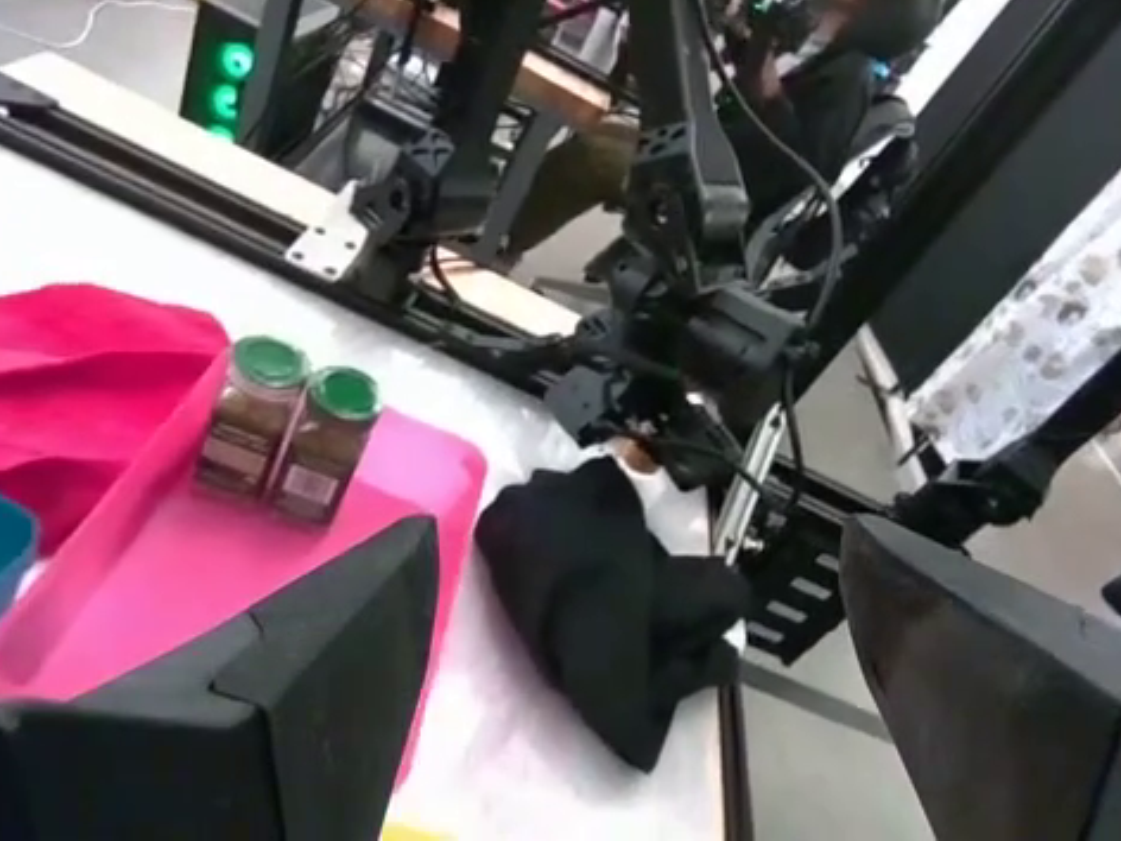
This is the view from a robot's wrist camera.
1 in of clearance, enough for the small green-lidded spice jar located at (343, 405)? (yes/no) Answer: no
